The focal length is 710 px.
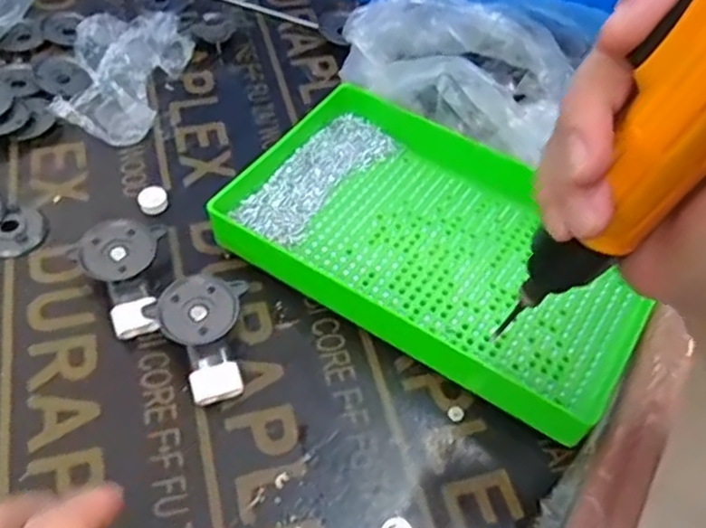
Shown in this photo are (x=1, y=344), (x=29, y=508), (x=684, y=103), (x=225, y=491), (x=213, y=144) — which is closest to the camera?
(x=684, y=103)

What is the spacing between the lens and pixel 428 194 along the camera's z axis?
0.466 m

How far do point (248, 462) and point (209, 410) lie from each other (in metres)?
0.037

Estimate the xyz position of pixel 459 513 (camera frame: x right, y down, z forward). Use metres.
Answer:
(0.053, 0.123, 0.348)

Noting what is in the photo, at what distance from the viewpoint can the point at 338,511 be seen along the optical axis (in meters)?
0.347

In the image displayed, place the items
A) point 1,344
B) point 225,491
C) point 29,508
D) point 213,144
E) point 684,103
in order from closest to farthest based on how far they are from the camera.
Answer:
point 684,103, point 29,508, point 225,491, point 1,344, point 213,144

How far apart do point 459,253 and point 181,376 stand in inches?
7.09

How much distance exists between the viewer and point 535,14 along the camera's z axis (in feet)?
1.762

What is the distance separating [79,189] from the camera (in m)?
0.471

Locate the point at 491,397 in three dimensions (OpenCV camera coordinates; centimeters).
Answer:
(7.3, 7.0, 37.1)

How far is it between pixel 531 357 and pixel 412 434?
0.265 ft

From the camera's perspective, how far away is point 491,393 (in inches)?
14.50

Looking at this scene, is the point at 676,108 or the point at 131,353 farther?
the point at 131,353

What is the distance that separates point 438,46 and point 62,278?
330 mm

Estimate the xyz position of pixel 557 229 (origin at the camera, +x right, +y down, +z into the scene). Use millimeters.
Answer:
(70, -12, 243)

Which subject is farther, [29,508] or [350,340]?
[350,340]

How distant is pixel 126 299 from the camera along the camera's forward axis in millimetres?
400

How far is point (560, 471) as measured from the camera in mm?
365

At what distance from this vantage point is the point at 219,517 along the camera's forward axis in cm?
34.1

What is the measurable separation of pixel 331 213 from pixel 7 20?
325 millimetres

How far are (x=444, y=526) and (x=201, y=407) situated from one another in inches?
5.50

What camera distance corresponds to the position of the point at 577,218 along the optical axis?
0.236 meters

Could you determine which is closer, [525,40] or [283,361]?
[283,361]
